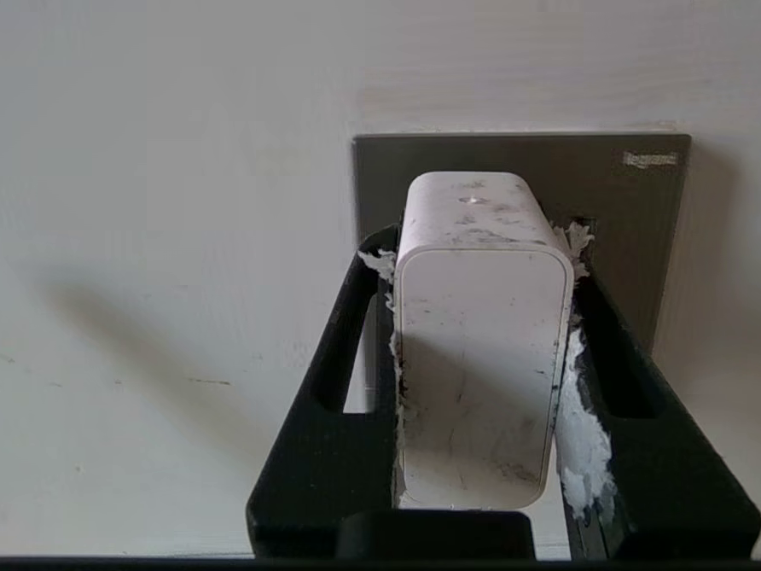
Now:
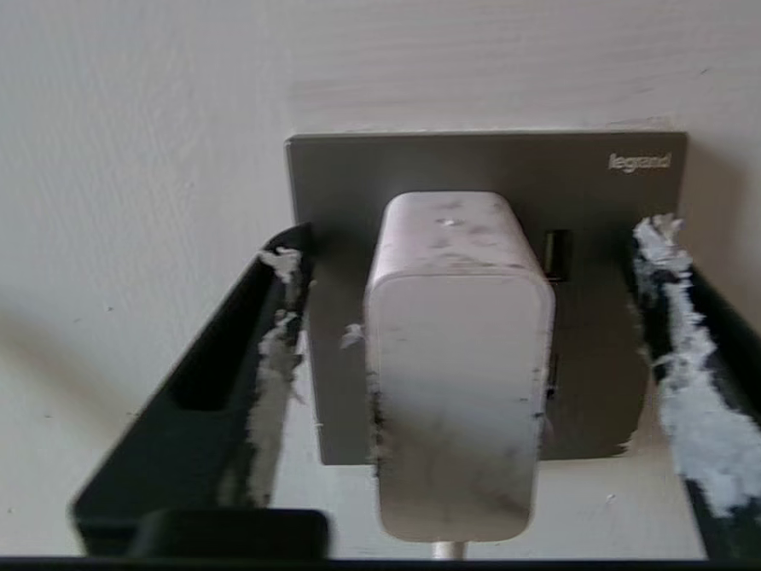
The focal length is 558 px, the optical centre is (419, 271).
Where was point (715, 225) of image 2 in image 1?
[712, 213]
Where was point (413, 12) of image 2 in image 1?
[460, 29]
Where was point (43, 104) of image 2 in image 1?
[131, 105]
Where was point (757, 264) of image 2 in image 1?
[746, 246]
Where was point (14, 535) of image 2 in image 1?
[82, 492]
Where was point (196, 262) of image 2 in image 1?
[261, 244]
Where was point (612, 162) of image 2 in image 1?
[627, 159]
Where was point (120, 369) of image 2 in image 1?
[187, 340]
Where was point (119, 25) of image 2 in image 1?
[202, 36]
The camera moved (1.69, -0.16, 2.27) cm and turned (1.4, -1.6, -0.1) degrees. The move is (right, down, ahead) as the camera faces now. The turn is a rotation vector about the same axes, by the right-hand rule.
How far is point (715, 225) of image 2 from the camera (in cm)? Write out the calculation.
Same point in image 1: (712, 213)
Lens distortion: small
With the camera's turn undone = (712, 213) rotated by (-1.4, 1.6, 0.1) degrees = (732, 227)
Shift in x = 732 - 715 = 17 px
Pixels from centre = 732 - 419 = 313 px
Depth = (focal length * move right - pixels from centre * move ahead) / shift = (558 * 1.69 - 313 * 2.27) / 17 = (943.02 - 710.51) / 17 = 232.51 / 17 = 13.7 cm
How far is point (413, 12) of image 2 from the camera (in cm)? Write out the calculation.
Same point in image 1: (460, 29)
Lens distortion: small
With the camera's turn undone = (460, 29) rotated by (-1.4, 1.6, 0.1) degrees = (476, 45)
Shift in x = 476 - 413 = 63 px
Pixels from centre = 476 - 419 = 57 px
Depth = (focal length * move right - pixels from centre * move ahead) / shift = (558 * 1.69 - 57 * 2.27) / 63 = (943.02 - 129.39) / 63 = 813.63 / 63 = 12.9 cm
